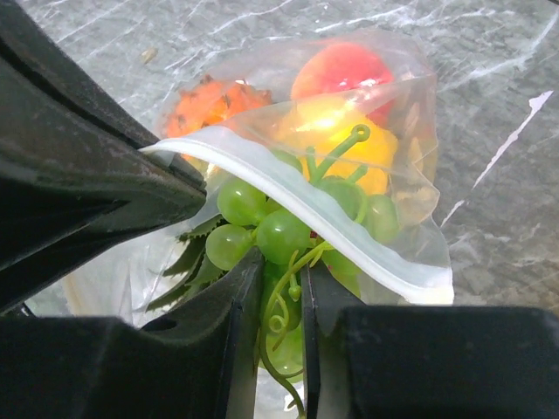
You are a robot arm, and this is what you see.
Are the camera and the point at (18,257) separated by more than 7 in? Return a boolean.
False
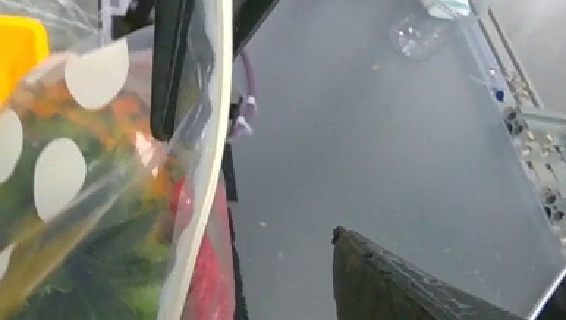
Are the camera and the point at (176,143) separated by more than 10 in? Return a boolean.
False
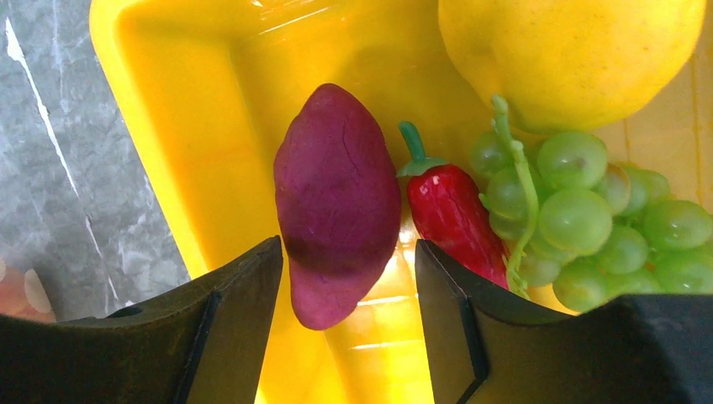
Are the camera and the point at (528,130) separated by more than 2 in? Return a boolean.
True
